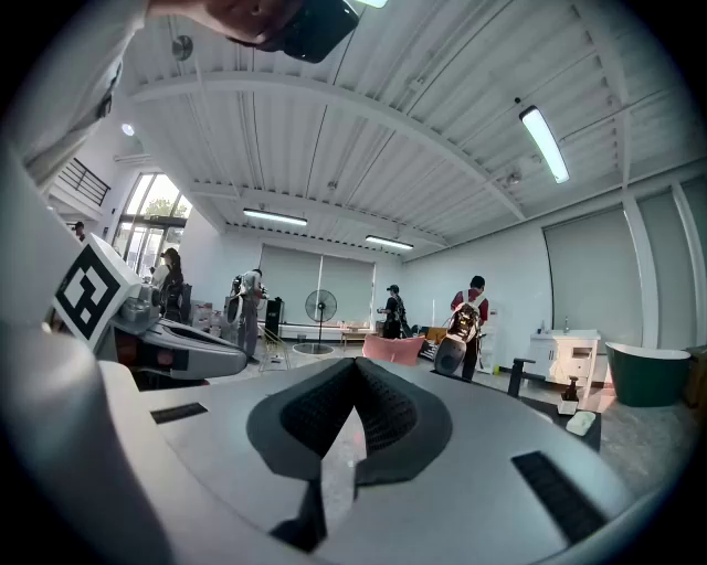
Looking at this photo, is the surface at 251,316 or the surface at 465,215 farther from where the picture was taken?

the surface at 465,215

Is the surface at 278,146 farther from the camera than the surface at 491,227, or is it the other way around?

the surface at 491,227

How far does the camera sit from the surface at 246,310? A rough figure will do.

2.3 metres

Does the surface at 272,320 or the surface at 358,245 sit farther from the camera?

the surface at 358,245

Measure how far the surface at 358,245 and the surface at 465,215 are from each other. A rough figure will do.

3.0 metres

